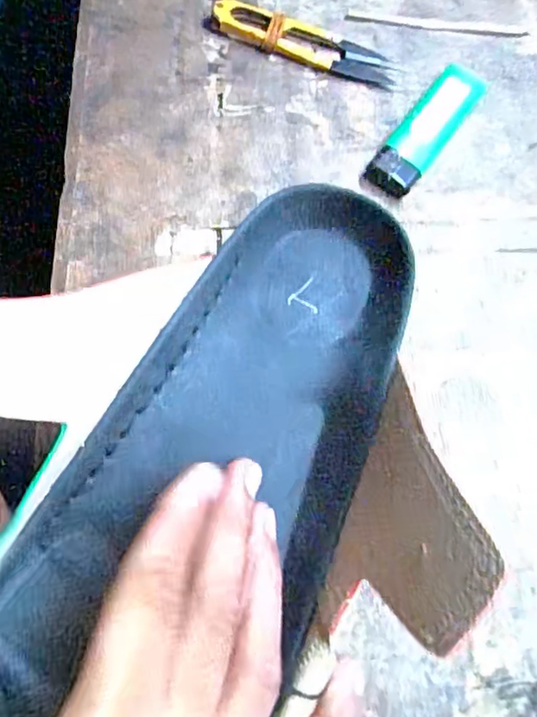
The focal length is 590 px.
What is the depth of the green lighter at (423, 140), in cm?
28.9
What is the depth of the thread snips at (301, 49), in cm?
31.0
